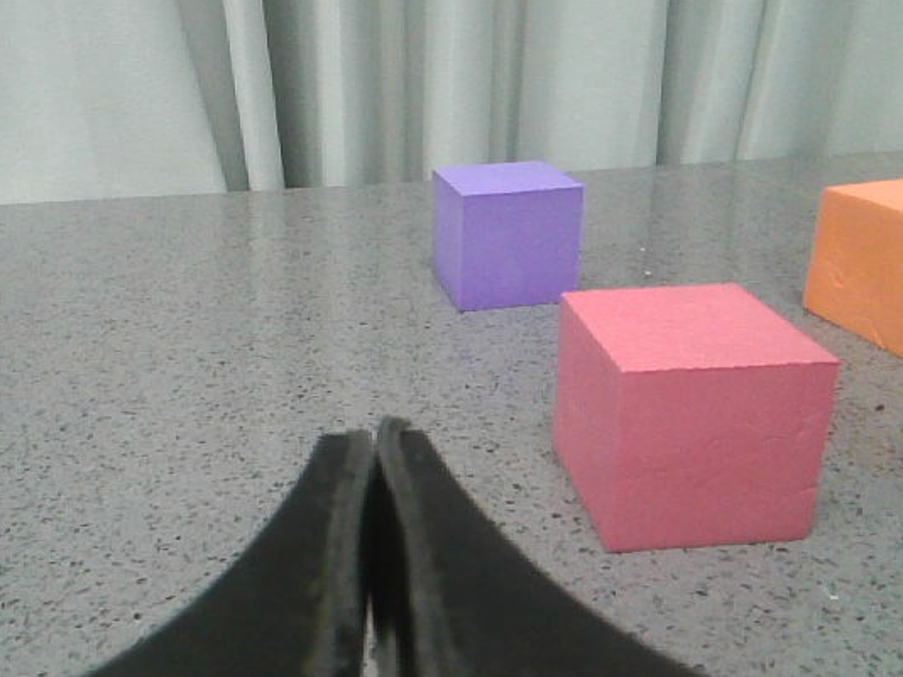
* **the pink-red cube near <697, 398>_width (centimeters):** 8
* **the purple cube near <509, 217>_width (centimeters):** 8
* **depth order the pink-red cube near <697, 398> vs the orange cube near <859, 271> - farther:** orange cube
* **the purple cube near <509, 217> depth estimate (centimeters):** 40
